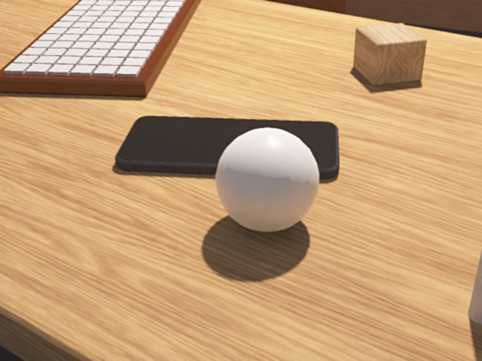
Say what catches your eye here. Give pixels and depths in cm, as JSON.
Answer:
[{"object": "phone", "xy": [210, 140], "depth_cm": 44.6}, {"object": "keyboard", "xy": [100, 49], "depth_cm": 58.2}]

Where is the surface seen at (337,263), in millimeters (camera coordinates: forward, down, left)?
(342, 43, -51)

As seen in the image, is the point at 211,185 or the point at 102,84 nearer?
the point at 211,185

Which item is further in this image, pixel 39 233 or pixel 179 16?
pixel 179 16

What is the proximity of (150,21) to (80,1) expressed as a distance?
4.85 inches

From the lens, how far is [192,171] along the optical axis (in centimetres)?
42.1

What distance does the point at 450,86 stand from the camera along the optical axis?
540mm

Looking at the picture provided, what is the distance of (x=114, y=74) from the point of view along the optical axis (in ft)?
1.756

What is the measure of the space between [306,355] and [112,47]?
38.7cm

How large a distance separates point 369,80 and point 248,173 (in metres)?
0.250

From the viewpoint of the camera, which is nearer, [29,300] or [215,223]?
[29,300]

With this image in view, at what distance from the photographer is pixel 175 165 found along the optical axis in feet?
1.379

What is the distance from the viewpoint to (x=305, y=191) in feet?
1.118

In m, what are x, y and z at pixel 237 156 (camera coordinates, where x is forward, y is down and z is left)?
(0.341, -0.013, 0.002)

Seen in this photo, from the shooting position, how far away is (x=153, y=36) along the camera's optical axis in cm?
60.7

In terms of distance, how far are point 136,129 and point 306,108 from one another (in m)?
0.134

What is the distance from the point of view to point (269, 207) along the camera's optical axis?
336 millimetres

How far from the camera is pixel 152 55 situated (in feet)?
1.879
